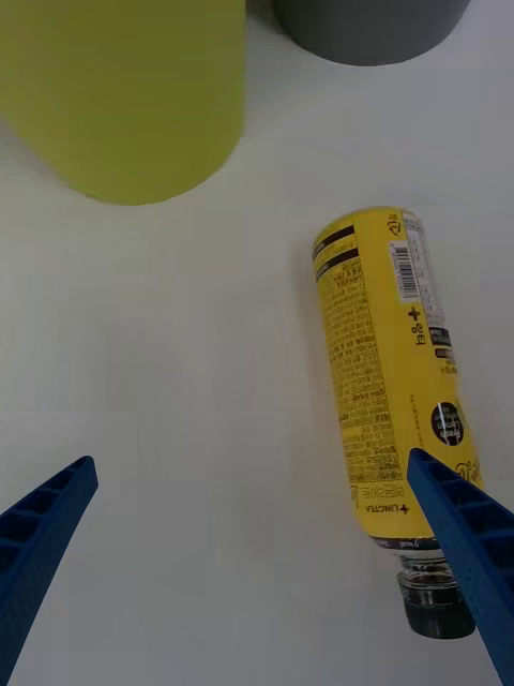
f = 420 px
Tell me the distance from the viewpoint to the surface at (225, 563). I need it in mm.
It's 230 mm away.

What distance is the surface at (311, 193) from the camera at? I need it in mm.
Its depth is about 295 mm.

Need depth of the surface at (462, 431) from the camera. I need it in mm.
Depth: 193 mm.

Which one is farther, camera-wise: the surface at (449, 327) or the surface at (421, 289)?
The more distant is the surface at (449, 327).

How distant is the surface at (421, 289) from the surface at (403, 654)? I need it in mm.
Estimated: 186 mm.

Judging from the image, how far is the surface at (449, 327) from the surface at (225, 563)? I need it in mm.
They're about 191 mm apart.

